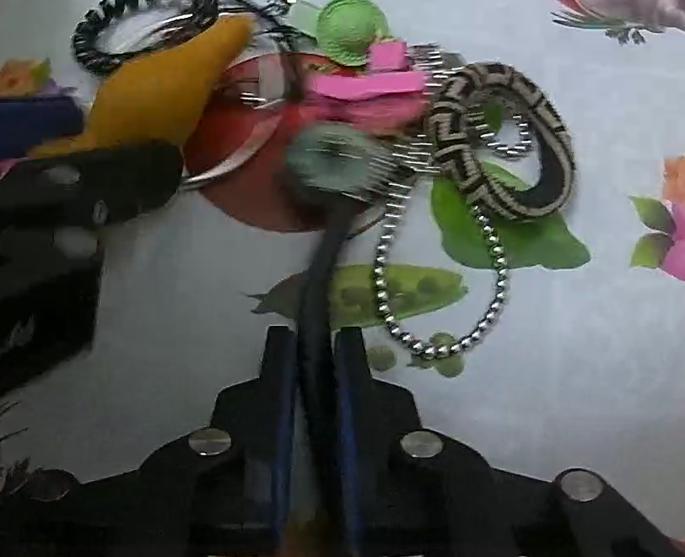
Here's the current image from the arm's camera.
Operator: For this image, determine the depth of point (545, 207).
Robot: approx. 14.0 cm
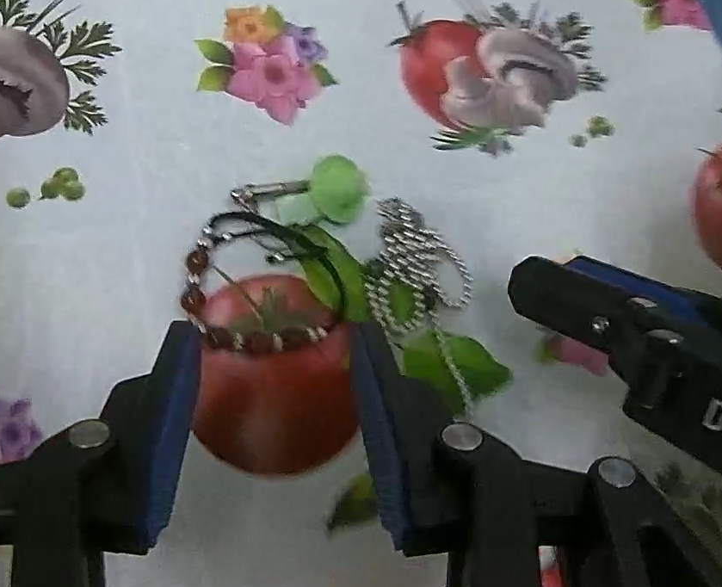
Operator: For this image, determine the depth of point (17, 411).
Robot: approx. 12.5 cm
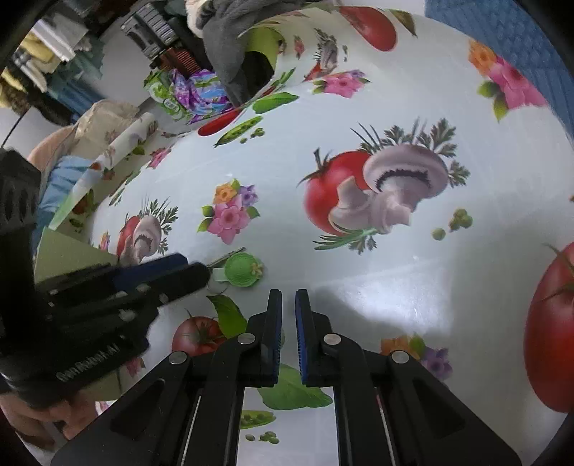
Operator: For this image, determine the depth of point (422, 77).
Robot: approx. 10.3 cm
